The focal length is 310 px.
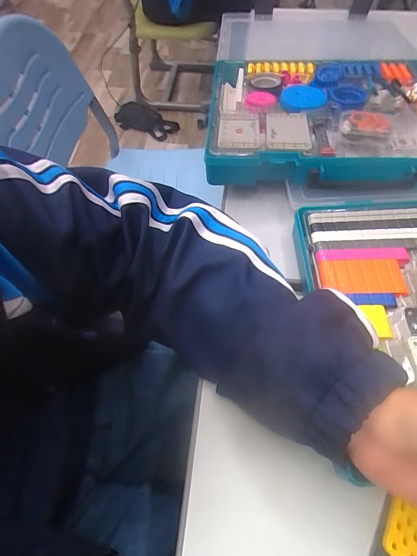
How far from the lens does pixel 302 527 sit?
24.1 centimetres

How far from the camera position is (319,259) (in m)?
0.314

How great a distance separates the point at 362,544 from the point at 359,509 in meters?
0.020

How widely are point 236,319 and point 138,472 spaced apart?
10.77 inches

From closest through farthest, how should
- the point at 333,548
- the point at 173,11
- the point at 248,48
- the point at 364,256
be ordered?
the point at 333,548
the point at 364,256
the point at 248,48
the point at 173,11

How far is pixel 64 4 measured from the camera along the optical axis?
6.788ft

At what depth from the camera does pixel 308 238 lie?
32.6 centimetres

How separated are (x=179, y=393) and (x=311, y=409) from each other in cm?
26.1

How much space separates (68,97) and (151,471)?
77.8cm

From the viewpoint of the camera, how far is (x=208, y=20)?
3.816 feet

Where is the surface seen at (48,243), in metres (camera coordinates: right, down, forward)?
(-0.119, -0.026, 0.234)

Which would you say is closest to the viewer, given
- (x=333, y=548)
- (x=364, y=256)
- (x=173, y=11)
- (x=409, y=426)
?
(x=409, y=426)

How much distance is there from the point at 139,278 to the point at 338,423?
0.628 ft

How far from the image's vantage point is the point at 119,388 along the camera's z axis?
41.2cm

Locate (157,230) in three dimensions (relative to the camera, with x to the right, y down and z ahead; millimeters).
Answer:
(-50, -47, 306)

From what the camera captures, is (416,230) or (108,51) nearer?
(416,230)

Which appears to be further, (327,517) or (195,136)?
(195,136)

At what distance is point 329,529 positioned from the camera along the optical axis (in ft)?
0.777

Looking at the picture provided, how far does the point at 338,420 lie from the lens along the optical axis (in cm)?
19.3

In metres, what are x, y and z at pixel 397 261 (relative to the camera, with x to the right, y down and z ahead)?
(0.182, -0.016, 0.303)

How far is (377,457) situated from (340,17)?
826mm

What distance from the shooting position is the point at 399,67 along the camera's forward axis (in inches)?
18.13

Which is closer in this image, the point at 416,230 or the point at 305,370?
the point at 305,370
